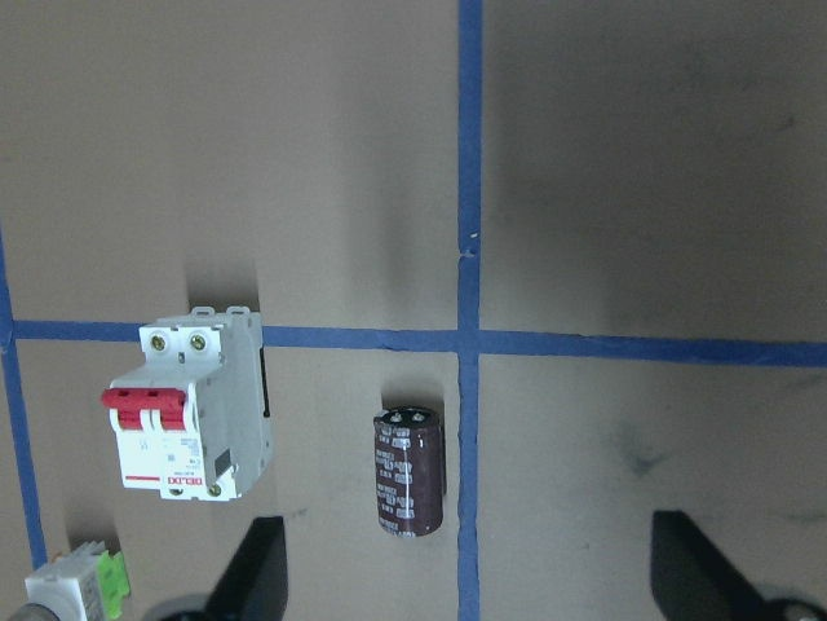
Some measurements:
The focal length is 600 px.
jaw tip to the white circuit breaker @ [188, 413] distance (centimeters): 12.1
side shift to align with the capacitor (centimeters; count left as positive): 1.6
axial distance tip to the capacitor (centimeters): 9.8
